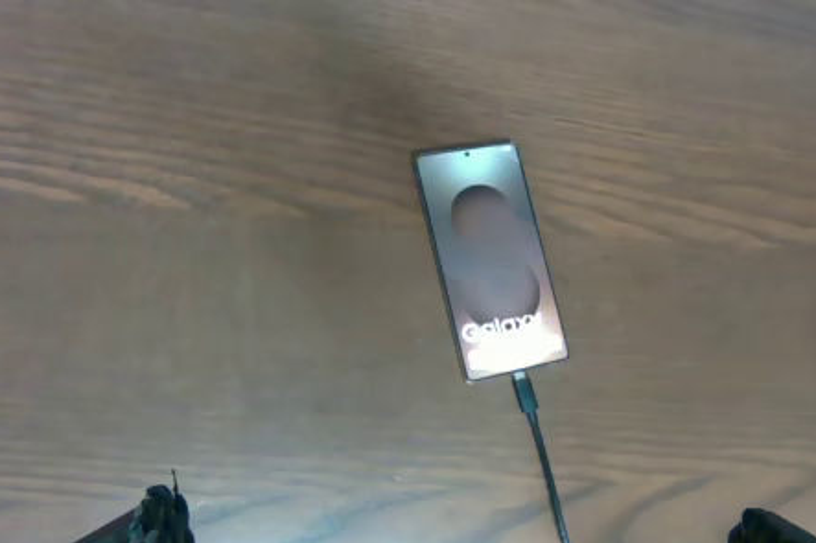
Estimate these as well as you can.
1. Determine the physical width of the phone located at [472, 183]. I need it in millimeters.
around 77 mm
2. Measure the phone located at [472, 183] for me, longest side. I need it in millimeters.
around 161 mm
3. Give me the depth of the phone located at [472, 183]. I need it in millimeters.
around 423 mm
